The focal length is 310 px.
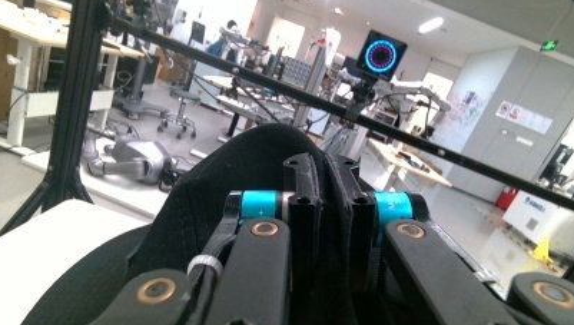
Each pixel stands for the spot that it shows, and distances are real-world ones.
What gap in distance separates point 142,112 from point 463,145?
5176mm

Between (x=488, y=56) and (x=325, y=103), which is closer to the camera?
(x=325, y=103)

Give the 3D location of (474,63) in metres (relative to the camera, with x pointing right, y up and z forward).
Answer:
(3.409, 1.795, 5.608)

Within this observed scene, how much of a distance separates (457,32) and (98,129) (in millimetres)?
5560

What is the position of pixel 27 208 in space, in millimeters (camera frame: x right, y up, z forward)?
(-1065, -189, 1268)

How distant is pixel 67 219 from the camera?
2.068 ft

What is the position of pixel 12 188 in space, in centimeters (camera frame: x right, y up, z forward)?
(-143.1, -13.5, 160.9)

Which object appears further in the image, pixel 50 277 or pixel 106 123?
pixel 106 123

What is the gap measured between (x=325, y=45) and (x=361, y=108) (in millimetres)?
975

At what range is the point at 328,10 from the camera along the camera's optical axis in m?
5.42

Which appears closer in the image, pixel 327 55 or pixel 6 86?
pixel 327 55

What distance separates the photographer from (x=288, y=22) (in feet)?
17.33

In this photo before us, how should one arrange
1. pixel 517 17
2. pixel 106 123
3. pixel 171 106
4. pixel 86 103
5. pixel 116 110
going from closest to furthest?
1. pixel 86 103
2. pixel 106 123
3. pixel 116 110
4. pixel 171 106
5. pixel 517 17

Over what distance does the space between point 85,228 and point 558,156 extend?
652.9 cm

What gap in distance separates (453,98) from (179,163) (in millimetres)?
5256

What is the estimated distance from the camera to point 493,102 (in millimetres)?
5220

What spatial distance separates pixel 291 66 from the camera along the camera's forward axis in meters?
3.35

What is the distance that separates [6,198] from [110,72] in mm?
1449

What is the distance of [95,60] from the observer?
3.980 ft

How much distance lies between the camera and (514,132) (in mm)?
5257

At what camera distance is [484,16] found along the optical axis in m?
4.86

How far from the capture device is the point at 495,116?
17.243 ft

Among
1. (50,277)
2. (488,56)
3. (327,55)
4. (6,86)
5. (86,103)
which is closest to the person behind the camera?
(50,277)
